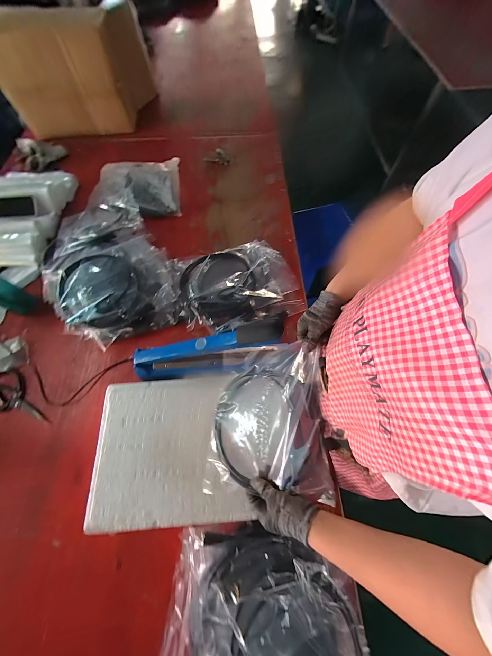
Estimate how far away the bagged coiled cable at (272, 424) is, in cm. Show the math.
Opposite edges: (297, 342), (297, 493)
True size ≈ 31.0 cm
Size in pixels = 493 − 342 = 151 px
Focal length ≈ 230 px
Depth = focal length × true size ÷ size in pixels = 230 × 31.0 ÷ 151 = 47.2 cm
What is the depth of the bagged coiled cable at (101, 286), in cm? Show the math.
Opposite edges: (55, 313), (173, 270)
True size ≈ 37.7 cm
Size in pixels = √((173 − 55)² + (313 − 270)²) = 126 px
Depth = focal length × true size ÷ size in pixels = 230 × 37.7 ÷ 126 = 68.8 cm
